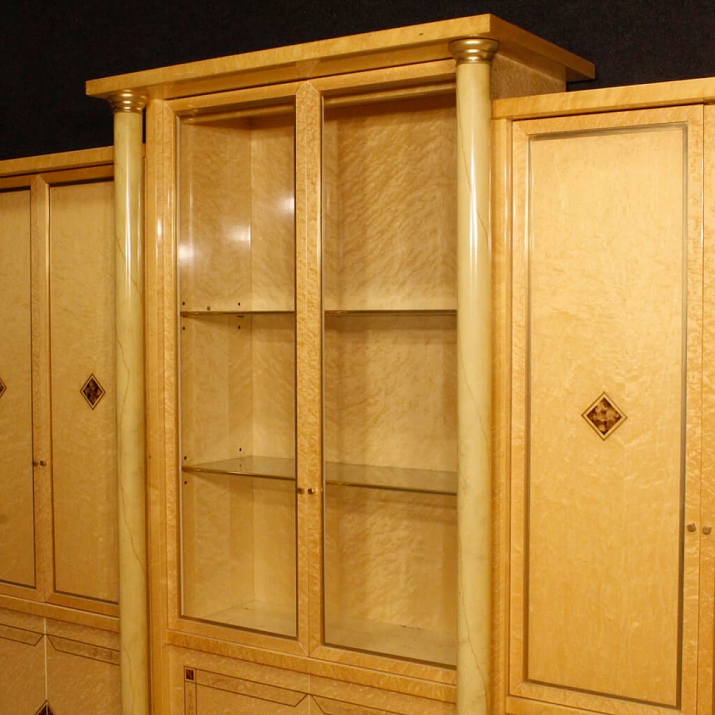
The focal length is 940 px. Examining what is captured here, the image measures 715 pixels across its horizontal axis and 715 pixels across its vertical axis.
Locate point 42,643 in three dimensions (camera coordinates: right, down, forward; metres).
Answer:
(-1.08, 0.98, 3.21)

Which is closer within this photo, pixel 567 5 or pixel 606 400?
pixel 606 400

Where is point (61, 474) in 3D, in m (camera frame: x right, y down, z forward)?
(-0.99, 0.39, 3.13)

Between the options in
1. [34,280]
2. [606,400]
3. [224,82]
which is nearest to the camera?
[606,400]

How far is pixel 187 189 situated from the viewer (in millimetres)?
2775

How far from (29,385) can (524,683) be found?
6.27 feet

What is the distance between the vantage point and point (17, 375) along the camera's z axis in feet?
10.6

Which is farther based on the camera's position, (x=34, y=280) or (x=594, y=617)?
(x=34, y=280)

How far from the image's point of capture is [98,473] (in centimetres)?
305

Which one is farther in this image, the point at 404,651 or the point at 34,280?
the point at 34,280

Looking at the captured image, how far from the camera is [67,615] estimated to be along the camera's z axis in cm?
312

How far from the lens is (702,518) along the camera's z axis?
2.10m

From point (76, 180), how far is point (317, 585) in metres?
1.55

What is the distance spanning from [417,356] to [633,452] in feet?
2.52

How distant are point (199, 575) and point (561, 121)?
1674 mm

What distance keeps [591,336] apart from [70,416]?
1.78m

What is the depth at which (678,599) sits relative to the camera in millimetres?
2131

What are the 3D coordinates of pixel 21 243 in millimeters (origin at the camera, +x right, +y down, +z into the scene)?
(-1154, -392, 3211)

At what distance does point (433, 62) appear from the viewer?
2322 millimetres

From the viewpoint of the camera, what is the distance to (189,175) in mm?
2777

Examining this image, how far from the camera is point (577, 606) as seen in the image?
223cm

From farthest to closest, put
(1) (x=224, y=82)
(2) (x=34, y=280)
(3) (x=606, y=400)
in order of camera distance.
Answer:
(2) (x=34, y=280) > (1) (x=224, y=82) > (3) (x=606, y=400)

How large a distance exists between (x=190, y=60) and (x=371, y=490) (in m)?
1.80
